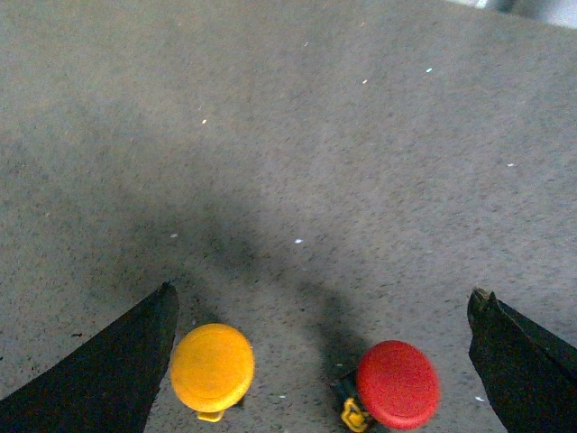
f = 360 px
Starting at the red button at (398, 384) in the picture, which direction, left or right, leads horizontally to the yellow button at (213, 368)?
left

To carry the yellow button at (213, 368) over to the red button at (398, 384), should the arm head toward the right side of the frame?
yes

